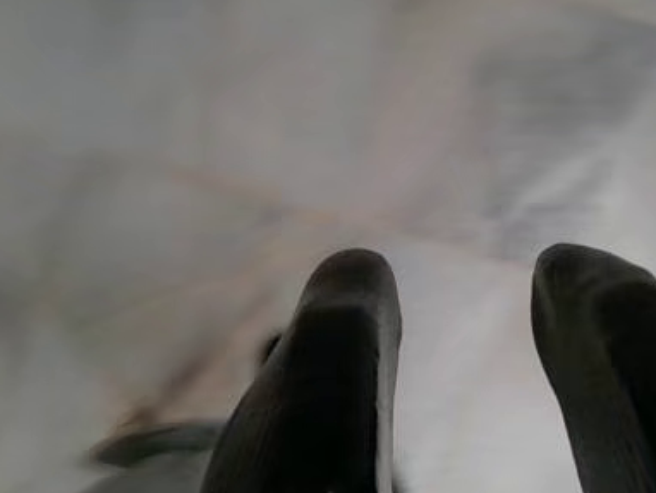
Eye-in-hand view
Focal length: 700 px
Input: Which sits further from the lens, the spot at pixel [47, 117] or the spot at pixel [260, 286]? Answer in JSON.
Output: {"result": "spot at pixel [47, 117]"}
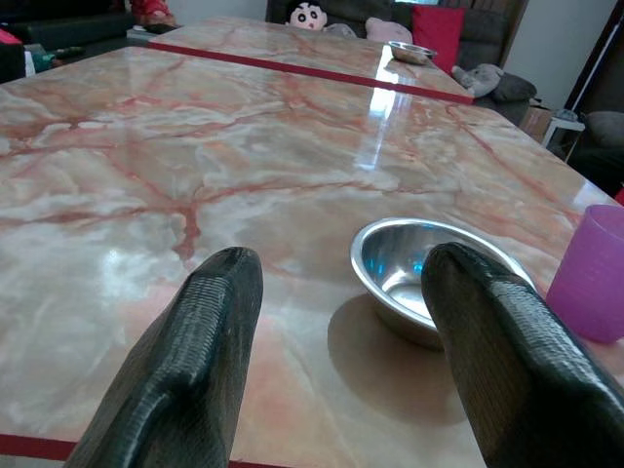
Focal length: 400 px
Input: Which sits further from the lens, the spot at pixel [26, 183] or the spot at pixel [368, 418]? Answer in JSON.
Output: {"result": "spot at pixel [26, 183]"}
